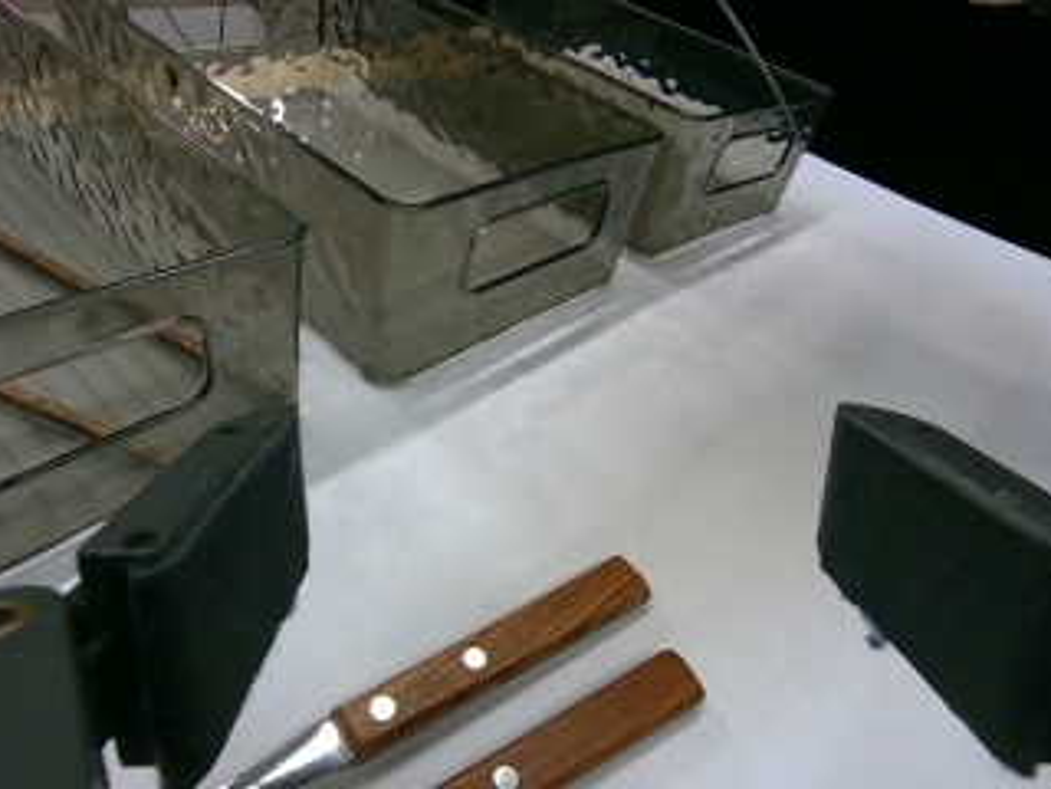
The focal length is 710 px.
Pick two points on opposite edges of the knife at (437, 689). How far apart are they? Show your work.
Actual size: about 1.3 cm
Endpoints: (422, 662), (449, 711)
Size in the image = sqrt((449 - 422)^2 + (711 - 662)^2) = 56 px
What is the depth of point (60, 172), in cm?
31.3
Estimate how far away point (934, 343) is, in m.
0.372
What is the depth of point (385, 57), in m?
0.431
